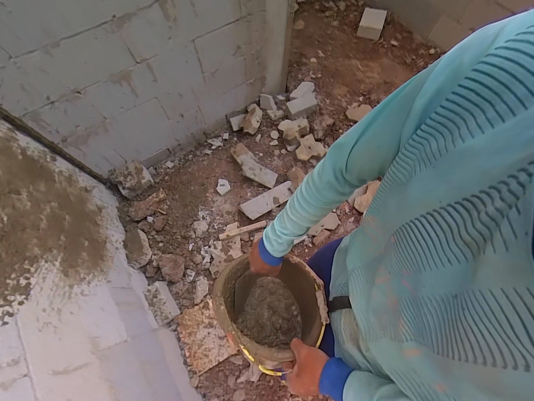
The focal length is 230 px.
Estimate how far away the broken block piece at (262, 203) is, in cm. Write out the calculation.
Opposite edges: (240, 210), (291, 184)
Real span ~ 33.5 cm
Span in the image = sqrt((291 - 240)**2 + (210 - 184)**2) = 57 px
Distance = focal length * real span / span in the image = 230 * 33.5 / 57 = 135.2 cm
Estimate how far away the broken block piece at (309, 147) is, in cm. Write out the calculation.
Opposite edges: (301, 138), (320, 157)
Real span ~ 17.0 cm
Span in the image = sqrt((320 - 301)**2 + (157 - 138)**2) = 27 px
Distance = focal length * real span / span in the image = 230 * 17.0 / 27 = 144.8 cm
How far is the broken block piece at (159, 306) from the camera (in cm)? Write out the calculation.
Opposite edges: (152, 284), (170, 321)
Real span ~ 21.4 cm
Span in the image = sqrt((170 - 152)**2 + (321 - 284)**2) = 41 px
Distance = focal length * real span / span in the image = 230 * 21.4 / 41 = 120.0 cm
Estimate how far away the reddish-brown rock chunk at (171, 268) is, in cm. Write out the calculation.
Opposite edges: (170, 254), (171, 281)
Real span ~ 14.8 cm
Span in the image = sqrt((171 - 170)**2 + (281 - 254)**2) = 27 px
Distance = focal length * real span / span in the image = 230 * 14.8 / 27 = 126.1 cm
